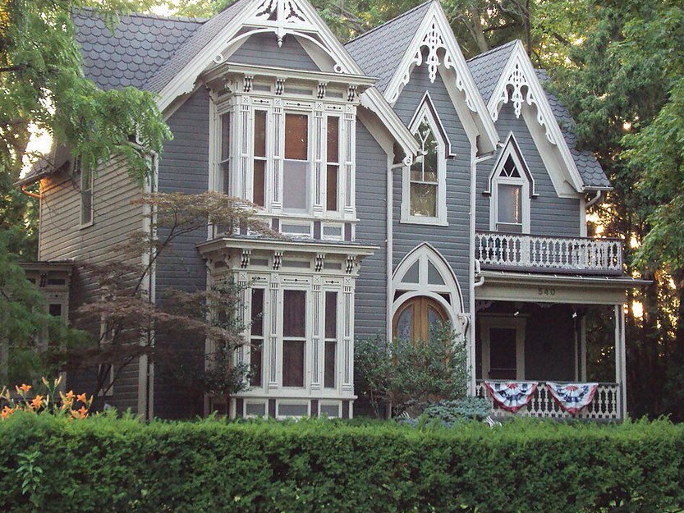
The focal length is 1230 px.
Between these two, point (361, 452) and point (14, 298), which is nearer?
point (361, 452)

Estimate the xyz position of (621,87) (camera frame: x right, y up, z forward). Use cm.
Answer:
(768, 465, 3374)

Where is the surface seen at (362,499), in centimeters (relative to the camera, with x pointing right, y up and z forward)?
(25, -293, 1496)

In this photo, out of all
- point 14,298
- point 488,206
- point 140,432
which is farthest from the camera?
point 488,206

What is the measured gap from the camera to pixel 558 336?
3264cm

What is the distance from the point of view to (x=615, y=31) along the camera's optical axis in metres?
35.9

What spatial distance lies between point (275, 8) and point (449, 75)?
18.3 feet

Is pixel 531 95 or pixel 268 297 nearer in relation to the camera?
pixel 268 297

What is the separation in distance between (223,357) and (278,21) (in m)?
7.03

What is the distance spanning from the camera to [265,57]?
25.3 meters

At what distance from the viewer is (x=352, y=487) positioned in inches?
588

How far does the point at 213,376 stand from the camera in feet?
75.7

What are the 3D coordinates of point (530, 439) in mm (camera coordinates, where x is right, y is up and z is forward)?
(2459, -2382, 16110)

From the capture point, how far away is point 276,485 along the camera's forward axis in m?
14.6

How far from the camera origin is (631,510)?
54.0ft

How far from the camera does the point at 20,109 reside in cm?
1964

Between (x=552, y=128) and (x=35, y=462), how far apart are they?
829 inches

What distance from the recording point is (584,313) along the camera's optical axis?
3224 cm

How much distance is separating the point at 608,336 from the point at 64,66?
76.1 ft

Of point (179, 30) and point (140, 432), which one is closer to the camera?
point (140, 432)

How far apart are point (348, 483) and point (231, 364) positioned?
8677 mm

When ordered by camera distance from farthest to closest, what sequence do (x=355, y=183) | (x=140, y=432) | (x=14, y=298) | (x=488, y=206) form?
(x=488, y=206) > (x=355, y=183) > (x=14, y=298) > (x=140, y=432)

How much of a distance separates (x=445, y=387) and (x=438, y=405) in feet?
1.42
